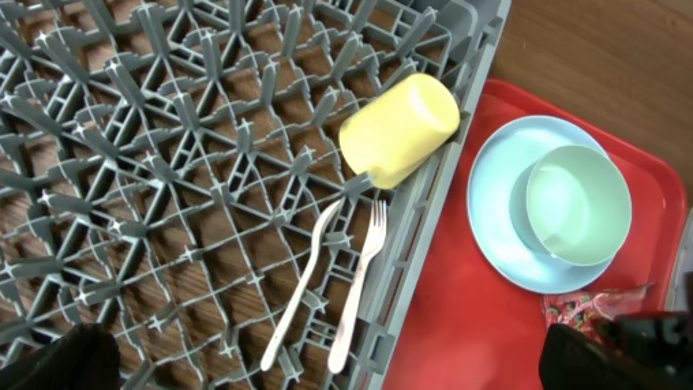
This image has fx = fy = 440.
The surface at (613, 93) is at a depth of 20.7 inches.
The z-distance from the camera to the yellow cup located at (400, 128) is 14.0 inches.
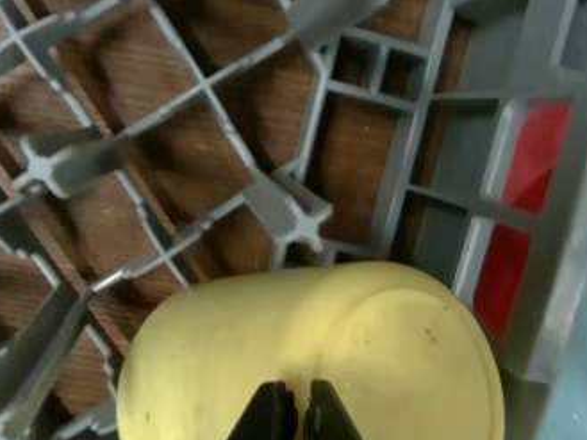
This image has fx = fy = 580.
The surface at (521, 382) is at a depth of 5.0 inches.
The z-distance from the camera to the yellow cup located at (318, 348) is 4.2 inches.
